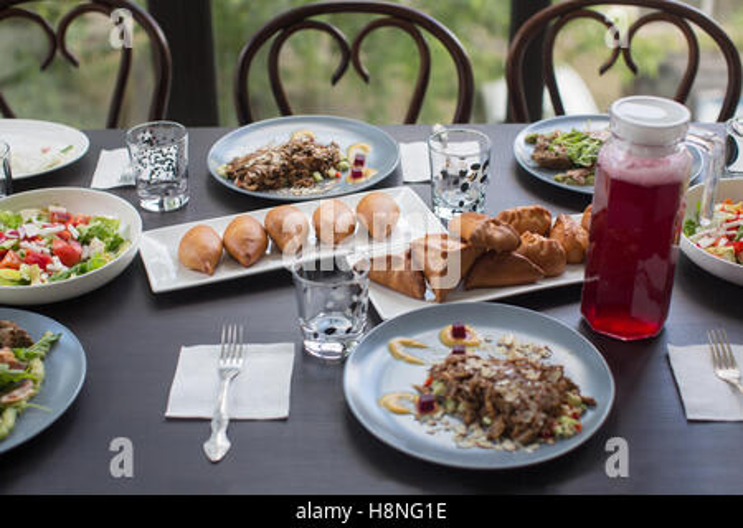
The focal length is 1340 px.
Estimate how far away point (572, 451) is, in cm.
128.3
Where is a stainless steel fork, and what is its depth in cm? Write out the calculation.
Location: (227, 378)
Edges: (213, 461), (235, 325)
Size in the image = √((235 - 213)² + (461 - 325)²) = 138 px
Real size ≈ 14.4 cm
Depth = focal length × real size / size in the image = 1340 × 14.4 / 138 = 139.8 cm
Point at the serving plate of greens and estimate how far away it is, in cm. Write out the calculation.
Location: (570, 150)
Edges: (514, 147), (702, 159)
Size in the image = √((702 - 514)² + (159 - 147)²) = 188 px
Real size ≈ 26.0 cm
Depth = focal length × real size / size in the image = 1340 × 26.0 / 188 = 185.3 cm
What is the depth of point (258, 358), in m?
1.429
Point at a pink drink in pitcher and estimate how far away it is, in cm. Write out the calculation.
Location: (636, 218)
Edges: (621, 339), (653, 98)
Size in the image = √((653 - 621)² + (339 - 98)²) = 243 px
Real size ≈ 25.0 cm
Depth = focal length × real size / size in the image = 1340 × 25.0 / 243 = 137.9 cm
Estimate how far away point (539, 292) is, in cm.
154.1
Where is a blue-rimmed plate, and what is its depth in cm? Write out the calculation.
Location: (486, 322)
Edges: (344, 385), (611, 378)
Size in the image = √((611 - 344)² + (385 - 378)²) = 267 px
Real size ≈ 27.5 cm
Depth = focal length × real size / size in the image = 1340 × 27.5 / 267 = 138.0 cm
